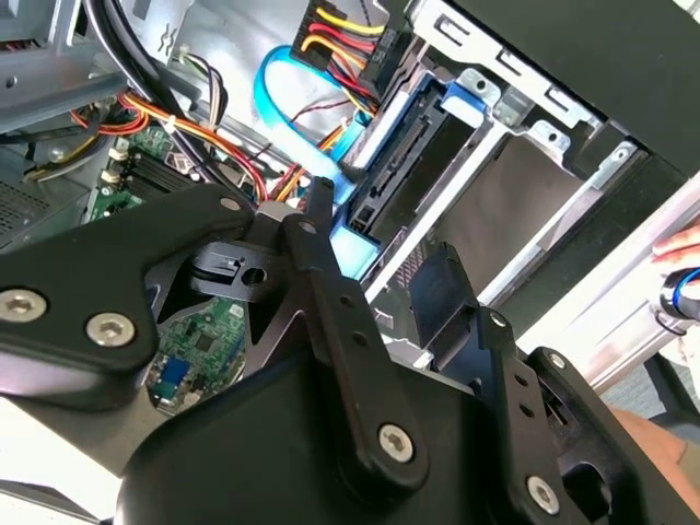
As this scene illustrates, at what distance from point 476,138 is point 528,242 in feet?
0.16

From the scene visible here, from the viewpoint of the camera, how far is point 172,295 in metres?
0.10

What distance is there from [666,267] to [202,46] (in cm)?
40.5

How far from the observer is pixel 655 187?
0.16 m

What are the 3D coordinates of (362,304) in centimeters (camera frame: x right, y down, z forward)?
(0.3, 0.9, 9.1)

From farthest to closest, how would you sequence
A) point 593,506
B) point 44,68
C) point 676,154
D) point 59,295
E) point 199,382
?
point 199,382 > point 44,68 > point 676,154 > point 593,506 > point 59,295

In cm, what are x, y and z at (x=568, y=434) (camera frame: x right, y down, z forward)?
(5.2, 4.2, 10.2)

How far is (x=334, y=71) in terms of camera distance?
0.20 meters

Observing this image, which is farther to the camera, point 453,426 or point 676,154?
point 676,154

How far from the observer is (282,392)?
7.2 cm

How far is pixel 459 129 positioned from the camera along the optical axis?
174 mm

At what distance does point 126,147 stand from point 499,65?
0.920 ft

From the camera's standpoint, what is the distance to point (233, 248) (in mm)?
104

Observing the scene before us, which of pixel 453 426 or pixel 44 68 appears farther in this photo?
pixel 44 68

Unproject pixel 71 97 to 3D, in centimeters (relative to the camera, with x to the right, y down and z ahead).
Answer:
(-15.3, -9.0, 23.7)

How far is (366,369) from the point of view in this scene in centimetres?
7.5

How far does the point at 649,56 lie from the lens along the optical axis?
138 mm

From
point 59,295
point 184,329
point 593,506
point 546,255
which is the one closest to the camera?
point 59,295

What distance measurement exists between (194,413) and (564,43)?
0.15 metres

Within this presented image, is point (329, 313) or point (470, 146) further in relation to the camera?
point (470, 146)

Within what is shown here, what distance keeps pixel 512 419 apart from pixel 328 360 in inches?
1.46

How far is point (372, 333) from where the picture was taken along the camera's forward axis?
84mm

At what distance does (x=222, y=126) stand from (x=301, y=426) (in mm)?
307
